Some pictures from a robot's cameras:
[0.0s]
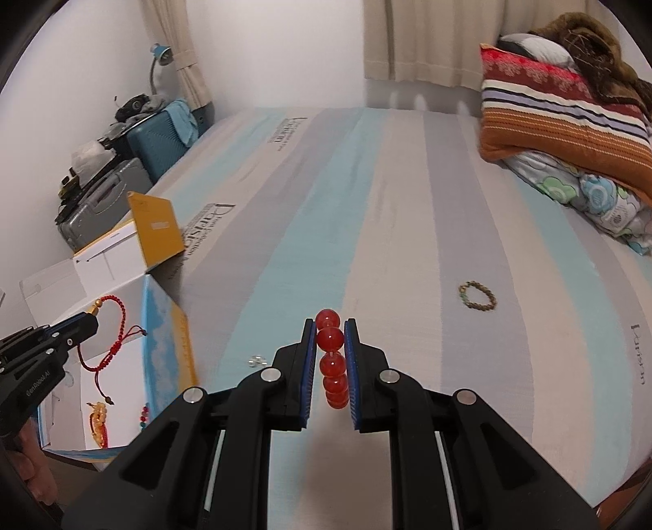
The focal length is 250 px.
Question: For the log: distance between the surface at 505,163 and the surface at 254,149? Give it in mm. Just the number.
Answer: 872

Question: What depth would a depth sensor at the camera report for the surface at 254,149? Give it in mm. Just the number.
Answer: 813

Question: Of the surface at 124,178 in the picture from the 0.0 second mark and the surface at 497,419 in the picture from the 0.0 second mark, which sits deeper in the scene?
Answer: surface at 124,178 in the picture from the 0.0 second mark

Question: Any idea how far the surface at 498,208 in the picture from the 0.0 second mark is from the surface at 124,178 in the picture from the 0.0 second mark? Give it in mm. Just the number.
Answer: 1265

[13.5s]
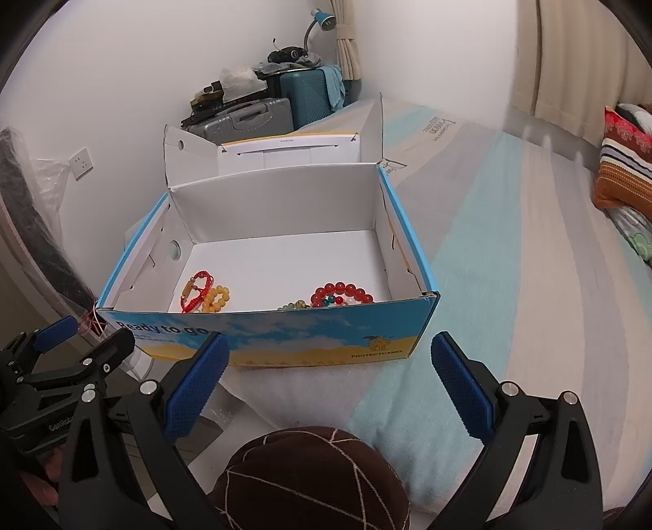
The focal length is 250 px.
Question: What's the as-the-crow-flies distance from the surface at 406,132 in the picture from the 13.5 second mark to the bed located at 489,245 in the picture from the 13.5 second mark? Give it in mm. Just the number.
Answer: 659

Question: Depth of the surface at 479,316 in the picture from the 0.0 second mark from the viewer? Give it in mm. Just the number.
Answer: 328

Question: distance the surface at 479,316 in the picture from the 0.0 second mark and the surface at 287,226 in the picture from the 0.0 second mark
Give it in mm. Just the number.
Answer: 392

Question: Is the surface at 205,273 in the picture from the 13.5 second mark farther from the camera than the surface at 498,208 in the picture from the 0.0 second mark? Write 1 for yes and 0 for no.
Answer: 0

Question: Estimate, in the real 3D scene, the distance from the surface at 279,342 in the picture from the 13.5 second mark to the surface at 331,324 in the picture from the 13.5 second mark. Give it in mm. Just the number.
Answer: 54

